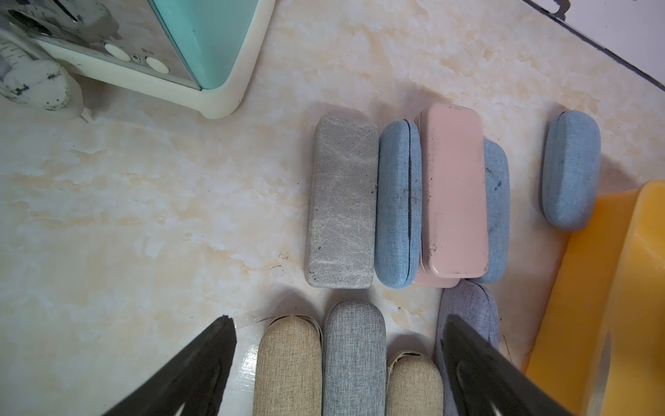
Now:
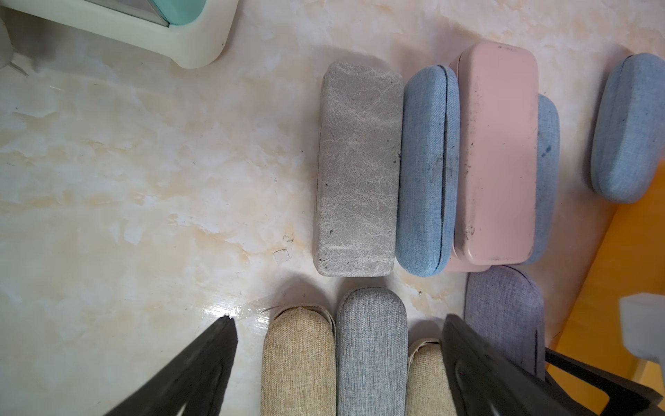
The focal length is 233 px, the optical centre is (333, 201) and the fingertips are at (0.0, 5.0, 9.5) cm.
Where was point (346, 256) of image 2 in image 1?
[331, 270]
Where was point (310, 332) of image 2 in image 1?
[299, 336]
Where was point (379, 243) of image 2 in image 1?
[360, 259]
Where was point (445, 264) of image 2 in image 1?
[414, 276]
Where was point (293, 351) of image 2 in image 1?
[284, 353]
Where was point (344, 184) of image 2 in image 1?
[330, 209]
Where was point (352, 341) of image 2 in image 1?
[336, 347]
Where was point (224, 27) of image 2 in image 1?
[241, 89]
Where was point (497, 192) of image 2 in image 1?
[454, 217]
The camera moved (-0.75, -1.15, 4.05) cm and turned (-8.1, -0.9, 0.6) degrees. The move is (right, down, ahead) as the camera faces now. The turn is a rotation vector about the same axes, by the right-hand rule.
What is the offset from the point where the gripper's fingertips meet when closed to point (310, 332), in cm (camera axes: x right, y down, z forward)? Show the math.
Same point in image 1: (299, 336)
Lens distortion: small
Without the rotation = (299, 336) rotated by (8.1, 0.9, -0.6) degrees = (306, 295)
Disparity in y = 295 - 332 = -37 px
Pixels from centre = 295 - 201 = 94 px
Depth = (focal length · move down - pixels from centre · move ahead) / disparity = (233 · (-1.15) - 94 · 4.05) / (-37) = (-267.95 - 380.7) / (-37) = -648.65 / (-37) = 17.5 cm
Right of the camera ≈ -1.8 cm
Down from the camera ≈ 9.2 cm
From the fingertips = (right, down, depth) - fingertips = (-1.8, 9.2, 17.5) - (0.0, 5.0, 9.5) = (-1.8, 4.2, 8.0) cm
Between the fingers? no
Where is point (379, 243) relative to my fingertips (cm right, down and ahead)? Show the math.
Same point in image 1: (360, 259)
Lens distortion: small, but non-square pixels can throw off triangulation
Depth ≈ 18.6 cm
Right of the camera ≈ 3.6 cm
Down from the camera ≈ 3.1 cm
From the fingertips = (right, down, depth) - fingertips = (3.6, 3.1, 18.6) - (0.0, 5.0, 9.5) = (3.6, -1.9, 9.1) cm
Between the fingers? no
